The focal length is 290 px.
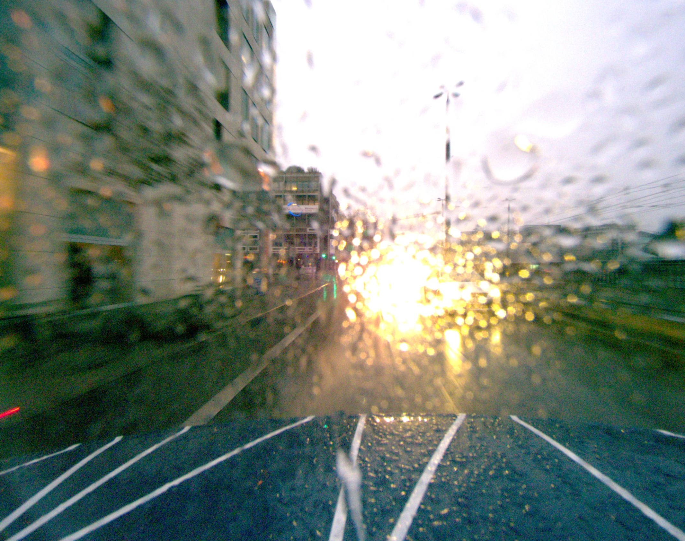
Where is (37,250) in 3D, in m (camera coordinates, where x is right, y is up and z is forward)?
(-7.34, 0.48, 7.72)

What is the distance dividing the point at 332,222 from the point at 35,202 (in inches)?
2191

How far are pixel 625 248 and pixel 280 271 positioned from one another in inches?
2531

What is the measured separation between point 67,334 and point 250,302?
8.54 m

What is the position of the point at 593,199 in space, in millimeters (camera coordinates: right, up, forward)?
(14111, 3985, 15234)

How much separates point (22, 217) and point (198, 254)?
693 centimetres

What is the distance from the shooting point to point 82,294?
41.9ft

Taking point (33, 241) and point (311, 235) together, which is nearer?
point (33, 241)

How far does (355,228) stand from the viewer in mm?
69298

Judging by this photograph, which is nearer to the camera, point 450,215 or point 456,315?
point 456,315

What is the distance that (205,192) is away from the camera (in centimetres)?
758

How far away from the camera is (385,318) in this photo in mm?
9107

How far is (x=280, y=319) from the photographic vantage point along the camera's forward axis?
9.69 m

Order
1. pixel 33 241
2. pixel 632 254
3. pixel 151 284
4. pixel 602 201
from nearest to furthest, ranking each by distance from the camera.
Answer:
pixel 33 241 → pixel 151 284 → pixel 602 201 → pixel 632 254

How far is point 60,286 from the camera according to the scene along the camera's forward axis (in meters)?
8.37

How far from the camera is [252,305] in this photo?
11997 mm

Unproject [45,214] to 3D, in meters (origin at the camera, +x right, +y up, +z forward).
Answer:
(-7.32, 1.39, 7.86)

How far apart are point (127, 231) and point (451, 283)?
11006 millimetres

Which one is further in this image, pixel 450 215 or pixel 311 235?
pixel 311 235

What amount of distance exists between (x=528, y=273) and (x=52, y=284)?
44.3ft

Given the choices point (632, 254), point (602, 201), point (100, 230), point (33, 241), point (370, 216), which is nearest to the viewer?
point (33, 241)

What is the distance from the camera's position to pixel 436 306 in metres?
9.57

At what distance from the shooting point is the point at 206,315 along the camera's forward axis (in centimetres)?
898
